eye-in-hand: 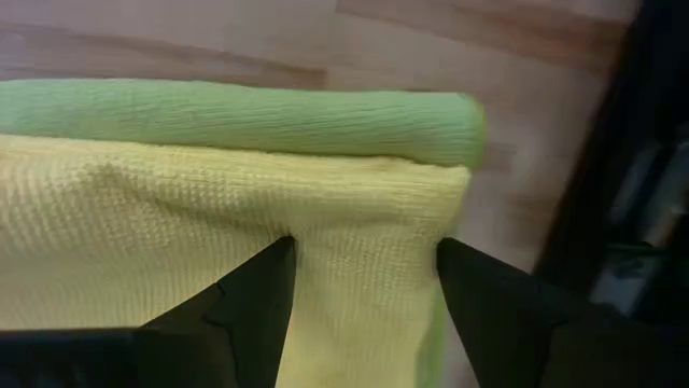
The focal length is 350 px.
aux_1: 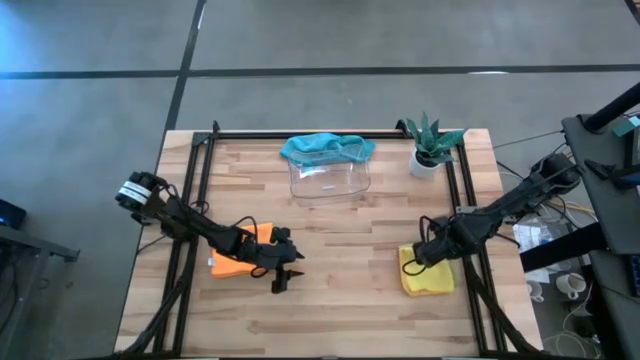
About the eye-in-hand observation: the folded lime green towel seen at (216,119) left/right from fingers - 48 millimetres left
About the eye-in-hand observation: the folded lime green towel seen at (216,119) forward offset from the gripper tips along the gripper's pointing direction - 6 millimetres
